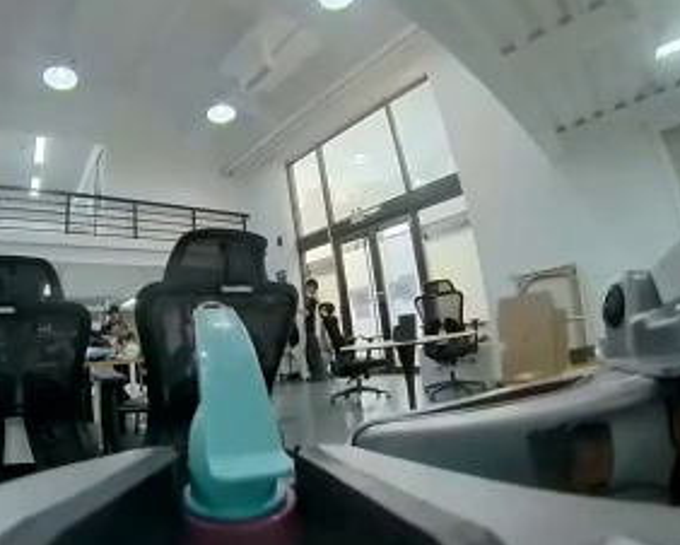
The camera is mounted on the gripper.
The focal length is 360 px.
How much farther the point at (273, 136) is than the point at (13, 198) from the camera: 219 cm.
The point at (321, 109) lies at roughly 586 cm from the camera.
Depth-wise, of the point at (469, 389) and the point at (153, 114), the nearer is the point at (469, 389).
From the point at (78, 129) to the point at (153, 114) it is 136 cm.
Relative to the camera, the point at (78, 129) sits at a depth of 488 cm.
The range from the camera to the point at (413, 259) is 576 cm.
